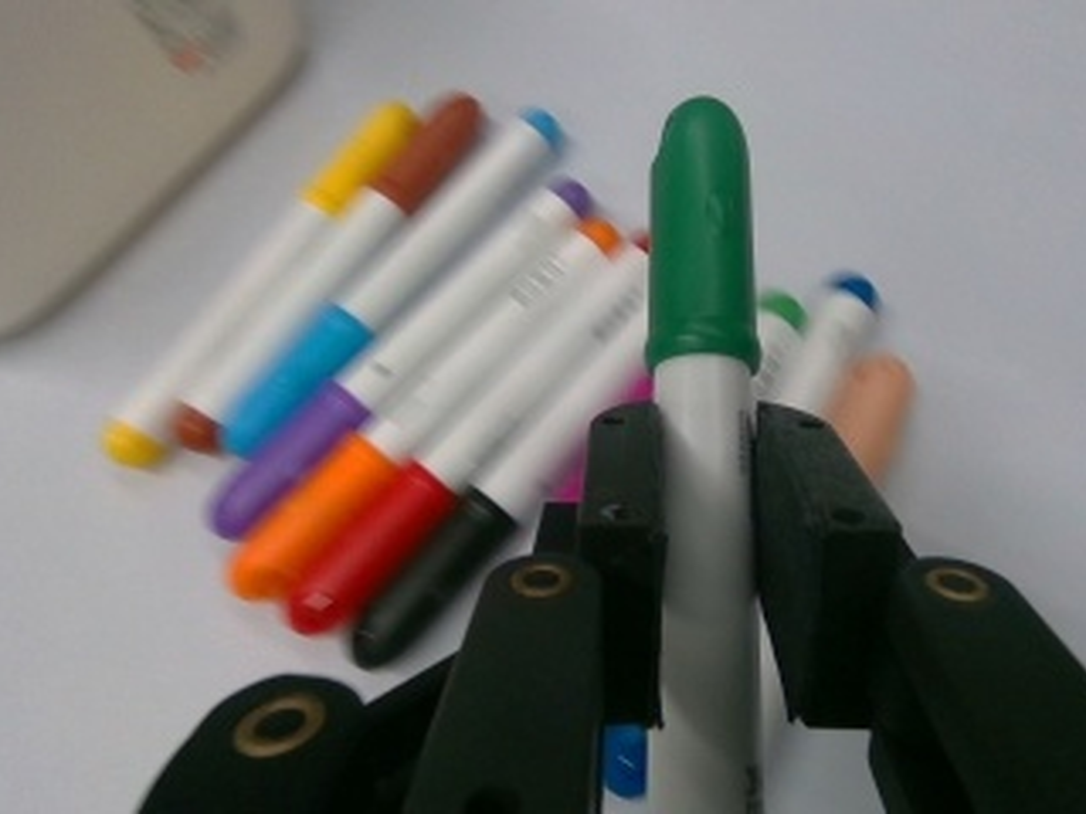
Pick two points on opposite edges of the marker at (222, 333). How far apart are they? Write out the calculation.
Physical size ≈ 13.4 cm
Edge pixels: (118, 459), (409, 109)
Apparent size = √((409 − 118)² + (459 − 109)²) = 455 px
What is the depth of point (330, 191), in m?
0.224
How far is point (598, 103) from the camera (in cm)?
24.8
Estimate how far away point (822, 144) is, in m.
0.231
